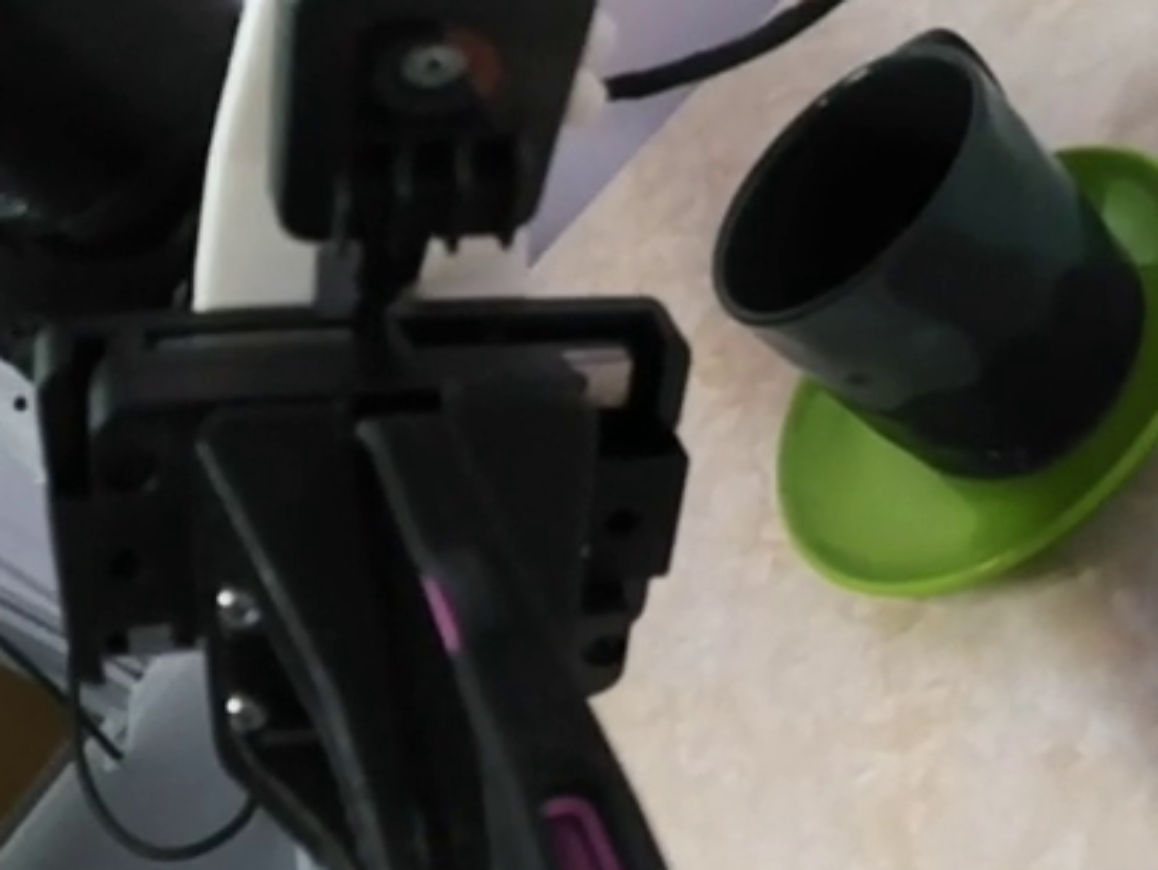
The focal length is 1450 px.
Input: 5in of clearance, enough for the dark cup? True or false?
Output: True
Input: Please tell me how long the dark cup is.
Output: 4.6in
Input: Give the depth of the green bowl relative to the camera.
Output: 16.1in
